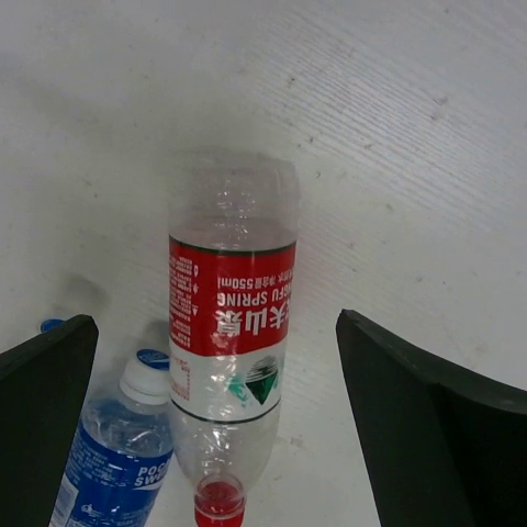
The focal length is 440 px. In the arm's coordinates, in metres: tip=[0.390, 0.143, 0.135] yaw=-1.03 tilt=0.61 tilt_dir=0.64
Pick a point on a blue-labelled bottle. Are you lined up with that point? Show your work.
Blue-labelled bottle: at (122, 445)
Going straight down, the gripper lands at: (226, 283)
Gap right in the picture: about -0.063 m
Gap up in the picture: about -0.103 m
Picture right, in the arm's axes = (cos(yaw), sin(yaw)) = (cos(-1.03), sin(-1.03)) = (0.515, -0.857)
Picture up, in the arm's axes = (-sin(yaw), cos(yaw)) = (0.857, 0.515)
Move = gap right * picture right + gap up * picture up = -0.063 * (0.515, -0.857) + (-0.103) * (0.857, 0.515) = (-0.121, 0.001) m
Goal = tip + move = (0.390, 0.143) + (-0.121, 0.001) = (0.269, 0.144) m
Distance to move = sqrt((-0.121)^2 + 0.001^2) = 0.121 m
Lined up (within 0.02 m)? 0.121 >= 0.02, so no
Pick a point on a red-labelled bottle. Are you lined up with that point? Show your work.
Red-labelled bottle: at (236, 202)
Going straight down, the gripper lands at: (226, 283)
Gap right in the picture: about 0.001 m
Gap up in the picture: about 0.027 m
Picture right, in the arm's axes = (cos(yaw), sin(yaw)) = (cos(-1.03), sin(-1.03)) = (0.515, -0.857)
Picture up, in the arm's axes = (-sin(yaw), cos(yaw)) = (0.857, 0.515)
Move = gap right * picture right + gap up * picture up = 0.001 * (0.515, -0.857) + 0.027 * (0.857, 0.515) = (0.024, 0.013) m
Goal = tip + move = (0.390, 0.143) + (0.024, 0.013) = (0.414, 0.156) m
Distance to move = sqrt(0.024^2 + 0.013^2) = 0.027 m
Lined up (within 0.02 m)? 0.027 >= 0.02, so no
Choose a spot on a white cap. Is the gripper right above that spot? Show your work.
White cap: at (144, 383)
Going straight down, the gripper lands at: (226, 283)
Gap right in the picture: about -0.051 m
Gap up in the picture: about -0.072 m
Picture right, in the arm's axes = (cos(yaw), sin(yaw)) = (cos(-1.03), sin(-1.03)) = (0.515, -0.857)
Picture up, in the arm's axes = (-sin(yaw), cos(yaw)) = (0.857, 0.515)
Move = gap right * picture right + gap up * picture up = -0.051 * (0.515, -0.857) + (-0.072) * (0.857, 0.515) = (-0.088, 0.007) m
Goal = tip + move = (0.390, 0.143) + (-0.088, 0.007) = (0.302, 0.150) m
Distance to move = sqrt((-0.088)^2 + 0.007^2) = 0.088 m
Lined up (within 0.02 m)? 0.088 >= 0.02, so no
